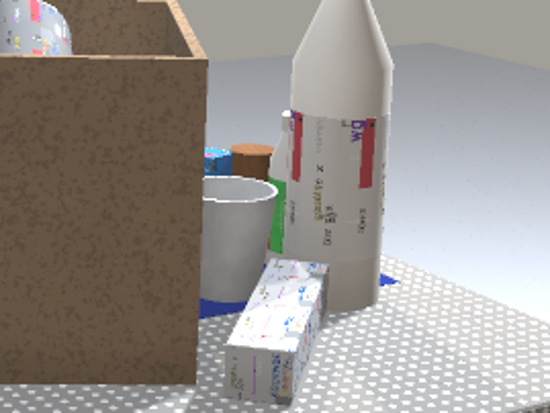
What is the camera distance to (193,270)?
983 mm

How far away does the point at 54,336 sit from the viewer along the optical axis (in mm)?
982

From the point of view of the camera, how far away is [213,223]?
1140mm

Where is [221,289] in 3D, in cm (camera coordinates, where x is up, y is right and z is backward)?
(-6.4, -4.1, -116.0)

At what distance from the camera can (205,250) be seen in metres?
1.152

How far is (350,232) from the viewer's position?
114.3cm

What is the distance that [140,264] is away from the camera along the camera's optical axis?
977mm

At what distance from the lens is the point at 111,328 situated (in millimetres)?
986

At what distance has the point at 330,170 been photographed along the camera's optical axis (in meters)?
1.129

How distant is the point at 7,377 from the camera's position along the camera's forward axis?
0.986m
